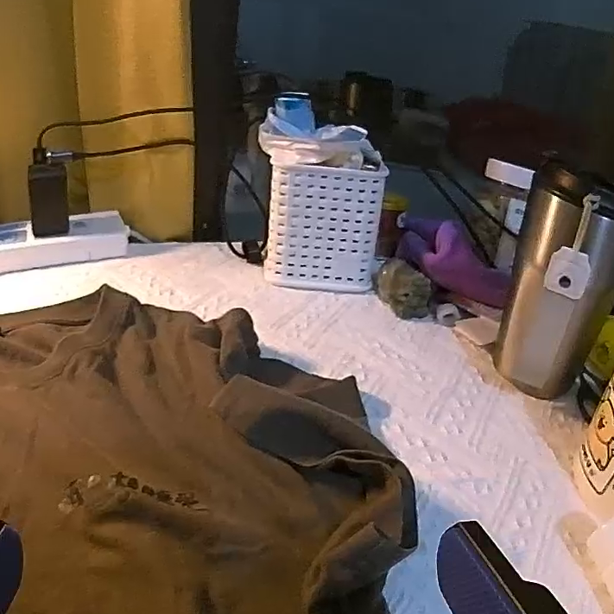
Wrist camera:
Looking at the power strip and the white basket, the camera sits closer to the white basket.
The estimated width of the white basket is 9.4 cm.
